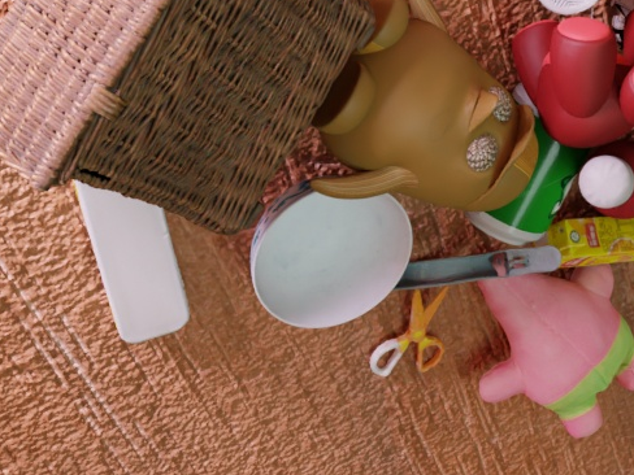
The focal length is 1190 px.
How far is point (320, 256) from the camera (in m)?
1.005
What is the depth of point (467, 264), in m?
1.074
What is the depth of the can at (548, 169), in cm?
109.6
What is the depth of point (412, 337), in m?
1.163
